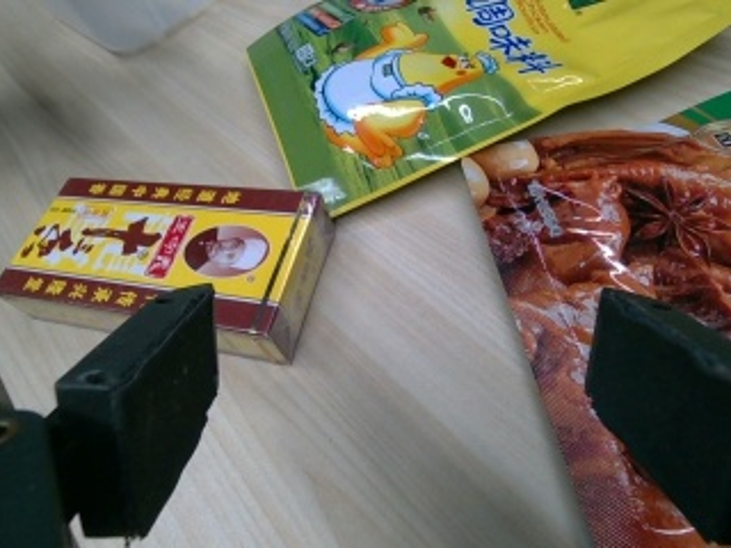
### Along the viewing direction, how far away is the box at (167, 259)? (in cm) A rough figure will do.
17 centimetres

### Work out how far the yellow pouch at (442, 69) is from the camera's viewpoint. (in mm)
206 millimetres

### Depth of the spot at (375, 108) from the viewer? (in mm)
201 millimetres

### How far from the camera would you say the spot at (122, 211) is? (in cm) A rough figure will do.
19 centimetres

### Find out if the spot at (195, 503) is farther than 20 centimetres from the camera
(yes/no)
no

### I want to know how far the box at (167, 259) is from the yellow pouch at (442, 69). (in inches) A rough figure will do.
5 inches

